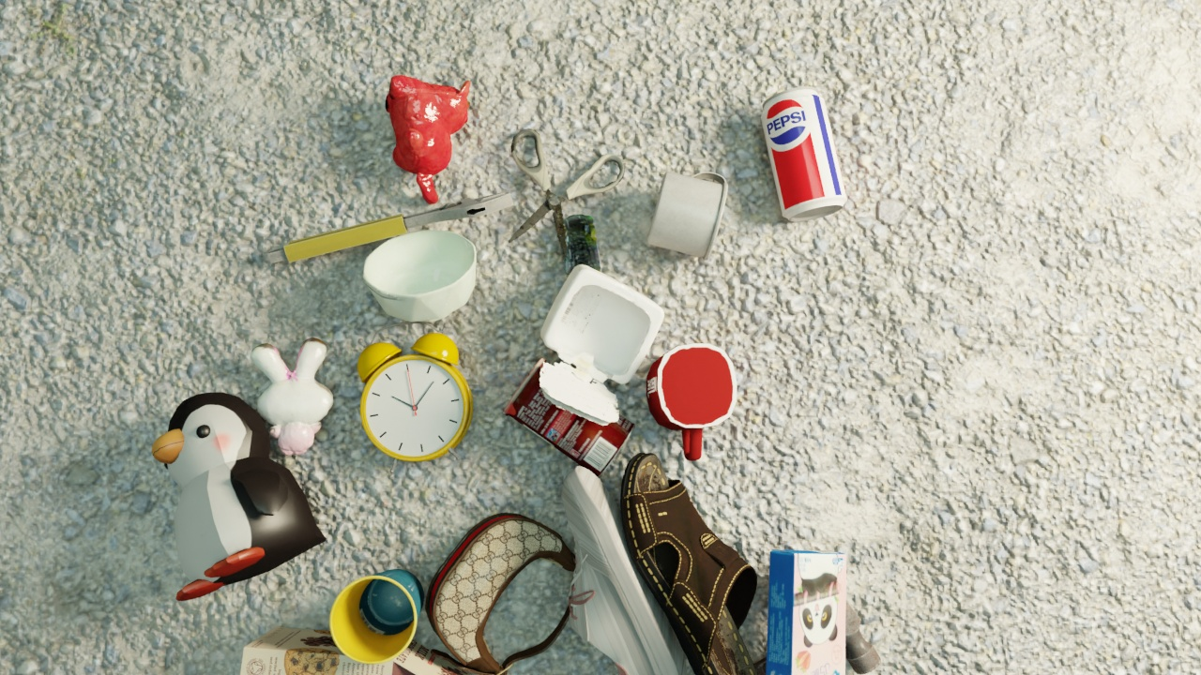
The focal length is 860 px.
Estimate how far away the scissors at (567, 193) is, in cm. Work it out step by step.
Opposite edges: (511, 239), (621, 158)
Real size across the view ≈ 14.9 cm
Apparent size = sqrt((621 - 511)^2 + (239 - 158)^2) = 137 px
Depth = focal length * real size / apparent size = 860 * 14.9 / 137 = 93.5 cm
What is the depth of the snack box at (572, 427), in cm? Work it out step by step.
Opposite edges: (520, 385), (617, 452)
Real size across the view ≈ 12.2 cm
Apparent size = sqrt((617 - 520)^2 + (452 - 385)^2) = 118 px
Depth = focal length * real size / apparent size = 860 * 12.2 / 118 = 88.9 cm
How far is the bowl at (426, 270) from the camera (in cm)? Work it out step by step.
Opposite edges: (362, 275), (476, 275)
Real size across the view ≈ 11.8 cm
Apparent size = 476 - 362 = 114 px
Depth = focal length * real size / apparent size = 860 * 11.8 / 114 = 89.0 cm
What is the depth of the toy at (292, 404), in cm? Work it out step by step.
Opposite edges: (304, 341), (304, 453)
Real size across the view ≈ 11.6 cm
Apparent size = 453 - 341 = 112 px
Depth = focal length * real size / apparent size = 860 * 11.6 / 112 = 89.1 cm
